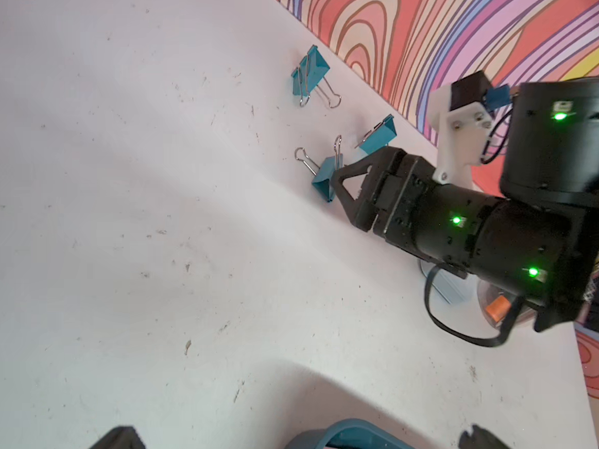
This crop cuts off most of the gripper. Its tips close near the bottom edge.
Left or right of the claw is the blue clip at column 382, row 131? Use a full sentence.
For alignment with the blue clip at column 382, row 131, the direction of travel is right.
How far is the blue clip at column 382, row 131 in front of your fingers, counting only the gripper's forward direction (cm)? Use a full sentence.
In the gripper's forward direction, the gap from the tips to the blue clip at column 382, row 131 measures 42.8 centimeters.
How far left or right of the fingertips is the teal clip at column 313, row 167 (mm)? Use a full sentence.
To be in line with the teal clip at column 313, row 167, the fingertips should slide 23 millimeters right.
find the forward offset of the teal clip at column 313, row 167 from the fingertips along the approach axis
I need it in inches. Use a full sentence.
The axial distance from the jaws to the teal clip at column 313, row 167 is 14.5 inches.
